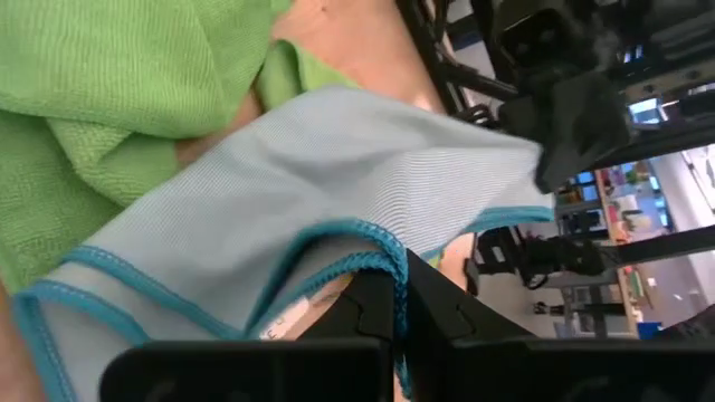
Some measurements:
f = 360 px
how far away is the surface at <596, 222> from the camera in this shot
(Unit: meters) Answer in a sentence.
Along the camera's viewing axis, the surface at <596, 222> is 3.905 m out.
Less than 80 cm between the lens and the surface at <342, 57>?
Yes.
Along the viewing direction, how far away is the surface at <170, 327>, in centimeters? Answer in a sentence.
Looking through the camera, the surface at <170, 327> is about 14.3 cm away.
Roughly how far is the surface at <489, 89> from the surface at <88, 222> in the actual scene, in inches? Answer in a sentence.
Measured in 3D, the distance from the surface at <489, 89> to the surface at <88, 222> is 20.4 in.
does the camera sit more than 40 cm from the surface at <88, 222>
No.
